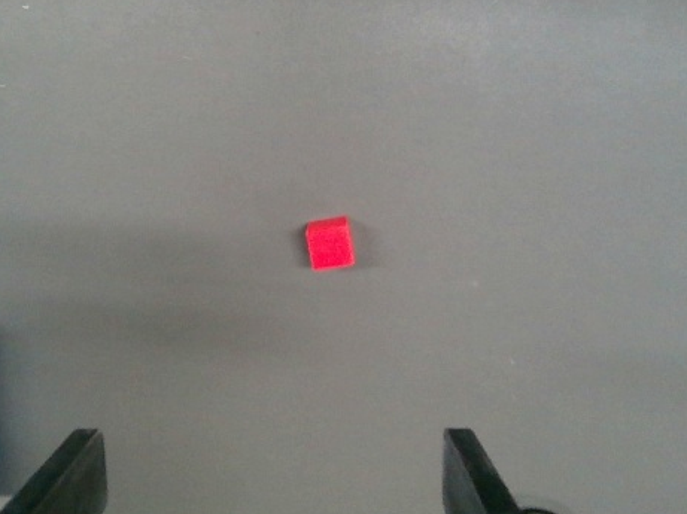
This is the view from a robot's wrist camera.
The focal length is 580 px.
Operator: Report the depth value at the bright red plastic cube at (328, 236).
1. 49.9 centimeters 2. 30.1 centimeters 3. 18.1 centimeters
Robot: 1.
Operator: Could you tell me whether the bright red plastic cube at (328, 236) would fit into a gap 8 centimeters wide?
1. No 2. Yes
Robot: 2.
